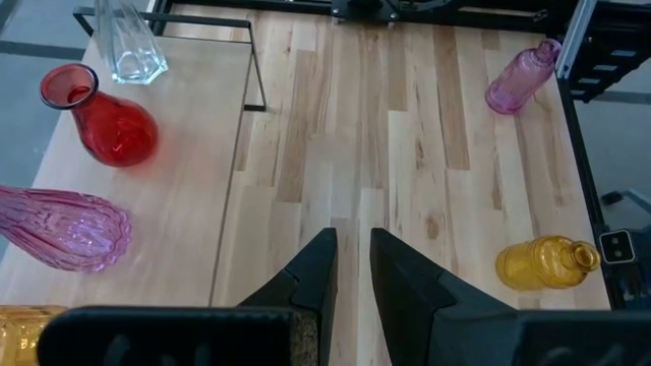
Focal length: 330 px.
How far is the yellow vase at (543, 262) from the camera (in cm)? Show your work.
Actual span ~ 13.0 cm
Edge pixels: (496, 266), (600, 259)
Span in pixels = sqrt((600 - 496)**2 + (266 - 259)**2) = 104 px
Depth = focal length * actual span / span in pixels = 330 * 13.0 / 104 = 41.2 cm
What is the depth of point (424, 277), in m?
0.07
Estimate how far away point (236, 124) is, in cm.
37.0
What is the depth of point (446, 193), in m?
0.51
